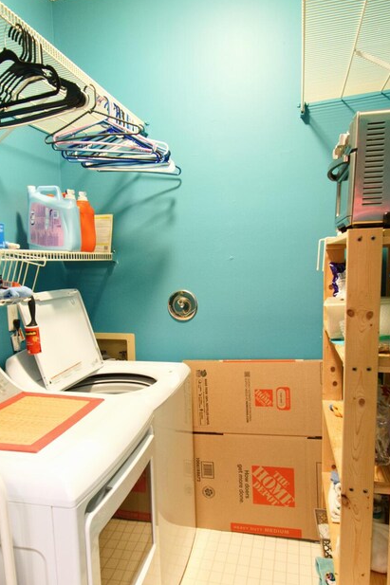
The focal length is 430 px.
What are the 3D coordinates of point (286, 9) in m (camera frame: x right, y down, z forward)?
(0.45, -1.43, 2.36)

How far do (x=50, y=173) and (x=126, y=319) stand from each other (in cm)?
98

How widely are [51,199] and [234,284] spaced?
3.56 ft

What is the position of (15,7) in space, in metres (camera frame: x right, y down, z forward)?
(-0.91, -1.43, 2.21)

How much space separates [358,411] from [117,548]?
851mm

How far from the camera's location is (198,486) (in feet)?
7.84

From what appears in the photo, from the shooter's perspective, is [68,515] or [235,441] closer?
[68,515]

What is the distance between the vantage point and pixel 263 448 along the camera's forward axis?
2337mm

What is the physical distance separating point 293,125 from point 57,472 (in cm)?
210

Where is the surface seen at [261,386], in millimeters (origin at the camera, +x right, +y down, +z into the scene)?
(352, 513, 2357)

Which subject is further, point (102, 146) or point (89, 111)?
point (102, 146)

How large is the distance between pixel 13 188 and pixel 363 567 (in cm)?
218

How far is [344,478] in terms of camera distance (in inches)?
54.5

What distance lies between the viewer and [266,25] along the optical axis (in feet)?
7.84

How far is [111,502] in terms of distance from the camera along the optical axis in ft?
3.67

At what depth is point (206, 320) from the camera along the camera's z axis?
2.51m

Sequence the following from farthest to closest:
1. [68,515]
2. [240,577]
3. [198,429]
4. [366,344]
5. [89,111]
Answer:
[198,429] → [240,577] → [89,111] → [366,344] → [68,515]

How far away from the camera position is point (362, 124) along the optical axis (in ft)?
4.61

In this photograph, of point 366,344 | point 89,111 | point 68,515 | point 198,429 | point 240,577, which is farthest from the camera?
point 198,429

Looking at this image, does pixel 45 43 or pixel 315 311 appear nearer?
pixel 45 43

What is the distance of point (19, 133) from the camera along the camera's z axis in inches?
86.6

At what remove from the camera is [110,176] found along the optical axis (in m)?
2.59

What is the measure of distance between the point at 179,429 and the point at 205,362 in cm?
49
